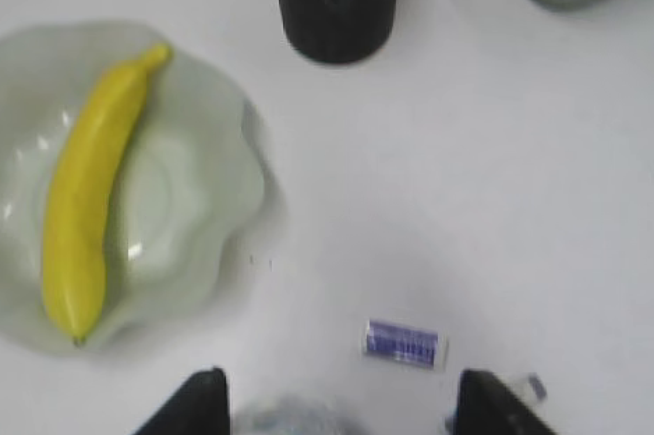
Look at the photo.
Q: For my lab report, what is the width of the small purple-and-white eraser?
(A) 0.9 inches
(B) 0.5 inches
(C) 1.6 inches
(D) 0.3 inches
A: (A) 0.9 inches
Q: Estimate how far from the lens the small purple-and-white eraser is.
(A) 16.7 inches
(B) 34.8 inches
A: (A) 16.7 inches
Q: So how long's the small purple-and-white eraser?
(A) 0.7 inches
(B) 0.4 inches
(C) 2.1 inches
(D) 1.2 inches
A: (C) 2.1 inches
